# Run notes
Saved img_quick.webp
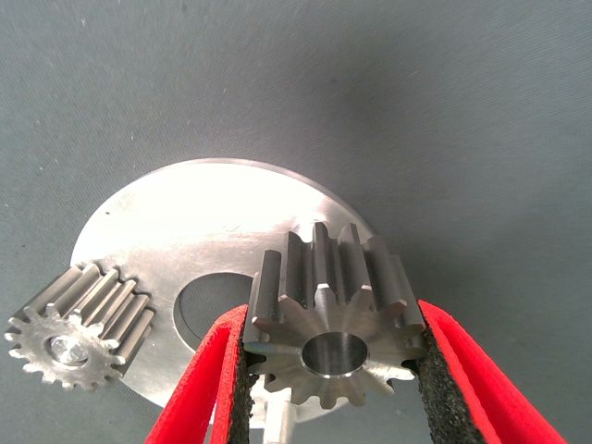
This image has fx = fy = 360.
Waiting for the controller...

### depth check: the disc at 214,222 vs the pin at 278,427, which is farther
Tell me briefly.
That would be the pin.

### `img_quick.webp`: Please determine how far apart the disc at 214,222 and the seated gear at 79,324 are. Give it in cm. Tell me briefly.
Estimated: 5.5 cm.

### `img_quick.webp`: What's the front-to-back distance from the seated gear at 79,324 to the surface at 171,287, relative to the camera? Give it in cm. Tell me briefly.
About 2.5 cm further away.

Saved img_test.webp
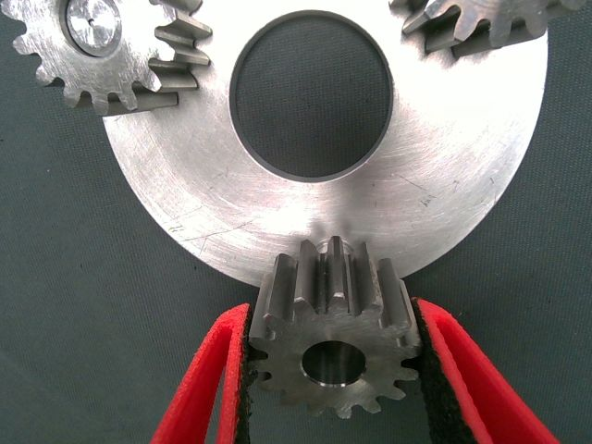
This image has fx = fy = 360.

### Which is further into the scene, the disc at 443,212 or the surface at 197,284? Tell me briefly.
The surface at 197,284 is the farther one.

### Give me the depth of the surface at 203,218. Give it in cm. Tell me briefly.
Roughly 12.4 cm.

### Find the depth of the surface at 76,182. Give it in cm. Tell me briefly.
Close to 13.1 cm.

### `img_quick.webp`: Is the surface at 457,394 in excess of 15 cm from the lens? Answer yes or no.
No.

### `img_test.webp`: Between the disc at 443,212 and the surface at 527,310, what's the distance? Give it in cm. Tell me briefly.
5.8 cm or so.

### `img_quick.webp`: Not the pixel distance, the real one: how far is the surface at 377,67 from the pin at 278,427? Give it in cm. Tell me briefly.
My estimate is 14.8 cm.

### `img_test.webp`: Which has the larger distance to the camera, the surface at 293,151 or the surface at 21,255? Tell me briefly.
The surface at 21,255, it's more distant.

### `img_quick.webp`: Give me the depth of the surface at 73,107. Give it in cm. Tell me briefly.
I'd estimate 12.0 cm.

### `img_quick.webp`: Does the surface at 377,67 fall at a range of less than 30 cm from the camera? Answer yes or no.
Yes.

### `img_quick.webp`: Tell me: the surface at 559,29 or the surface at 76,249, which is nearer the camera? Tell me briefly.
The surface at 559,29.

